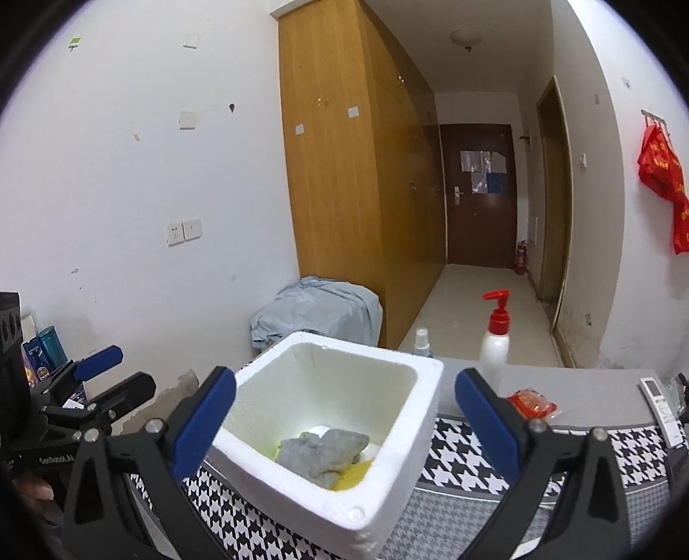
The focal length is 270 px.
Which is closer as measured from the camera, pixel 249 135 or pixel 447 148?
pixel 249 135

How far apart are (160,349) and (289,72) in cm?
173.0

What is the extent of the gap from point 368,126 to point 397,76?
89.7cm

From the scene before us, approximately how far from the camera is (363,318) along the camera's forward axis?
54.12 inches

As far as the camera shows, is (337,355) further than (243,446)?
Yes

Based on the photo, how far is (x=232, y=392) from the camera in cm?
10.3

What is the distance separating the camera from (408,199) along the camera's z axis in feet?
5.808

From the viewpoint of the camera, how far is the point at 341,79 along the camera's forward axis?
1.112 m

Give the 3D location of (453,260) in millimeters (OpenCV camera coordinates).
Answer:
(1587, -480, 3608)

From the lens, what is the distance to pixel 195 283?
42.00 inches

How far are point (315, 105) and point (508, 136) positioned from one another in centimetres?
289.7

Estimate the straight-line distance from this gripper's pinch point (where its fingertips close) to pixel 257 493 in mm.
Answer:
147

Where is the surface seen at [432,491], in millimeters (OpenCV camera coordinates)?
(104, 235, 235)

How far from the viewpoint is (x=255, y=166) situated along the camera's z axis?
4.174ft

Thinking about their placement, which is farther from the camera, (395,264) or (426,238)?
(426,238)

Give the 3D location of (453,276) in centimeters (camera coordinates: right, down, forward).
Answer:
(139.2, -21.7, 318.0)

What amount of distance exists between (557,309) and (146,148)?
2715mm

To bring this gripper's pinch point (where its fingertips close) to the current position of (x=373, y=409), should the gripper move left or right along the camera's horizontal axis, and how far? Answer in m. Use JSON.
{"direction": "right", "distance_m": 0.031}

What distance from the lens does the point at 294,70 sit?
1190 millimetres

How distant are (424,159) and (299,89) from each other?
1407 millimetres

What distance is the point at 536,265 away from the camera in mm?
2414

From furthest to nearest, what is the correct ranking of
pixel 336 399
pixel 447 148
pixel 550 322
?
pixel 447 148, pixel 550 322, pixel 336 399

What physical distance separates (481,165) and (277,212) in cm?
295.4

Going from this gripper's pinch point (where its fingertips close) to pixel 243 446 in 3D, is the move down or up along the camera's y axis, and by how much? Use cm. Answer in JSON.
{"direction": "down", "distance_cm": 7.3}

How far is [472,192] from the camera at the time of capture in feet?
10.307

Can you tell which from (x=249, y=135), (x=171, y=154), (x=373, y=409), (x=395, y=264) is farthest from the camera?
(x=395, y=264)

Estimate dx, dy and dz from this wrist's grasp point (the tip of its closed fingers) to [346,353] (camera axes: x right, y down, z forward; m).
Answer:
(0.000, 0.026, 0.140)
